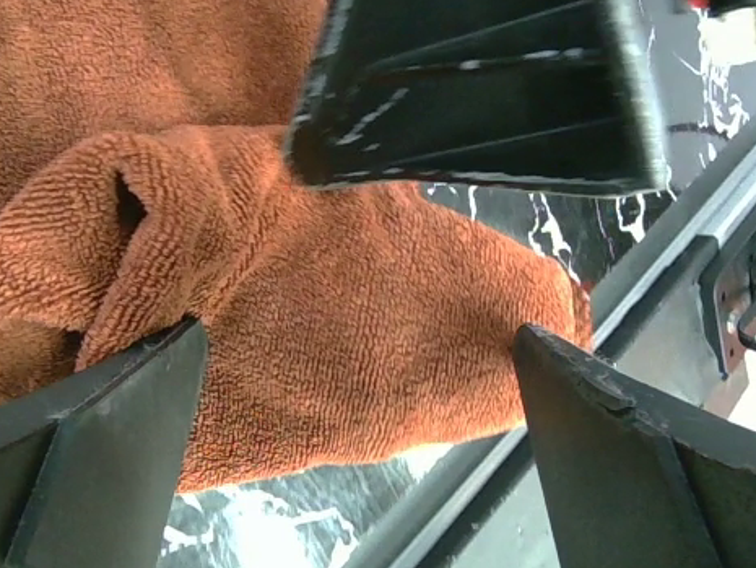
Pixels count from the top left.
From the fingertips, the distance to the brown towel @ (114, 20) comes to 9.4 cm.
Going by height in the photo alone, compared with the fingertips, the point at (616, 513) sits lower.
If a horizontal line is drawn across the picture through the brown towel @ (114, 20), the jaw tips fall below it.
